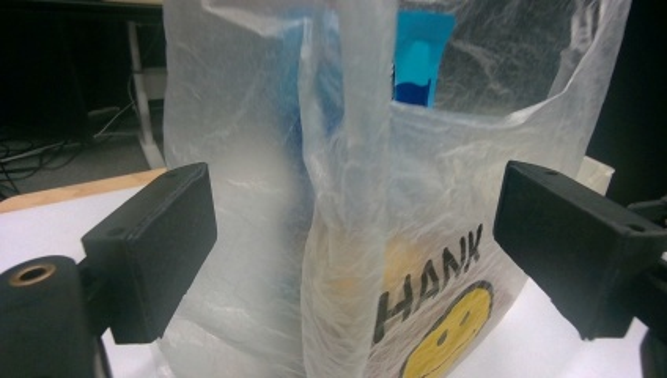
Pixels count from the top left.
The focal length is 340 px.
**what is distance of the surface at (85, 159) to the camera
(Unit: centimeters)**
156.8 centimeters.

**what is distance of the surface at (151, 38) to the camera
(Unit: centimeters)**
146.9 centimeters.

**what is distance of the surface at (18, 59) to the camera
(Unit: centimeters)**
138.0 centimeters.

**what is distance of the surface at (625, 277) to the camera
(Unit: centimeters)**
6.5 centimeters.

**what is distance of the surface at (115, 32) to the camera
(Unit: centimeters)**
148.6 centimeters.

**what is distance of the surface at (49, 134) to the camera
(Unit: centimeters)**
157.9 centimeters.

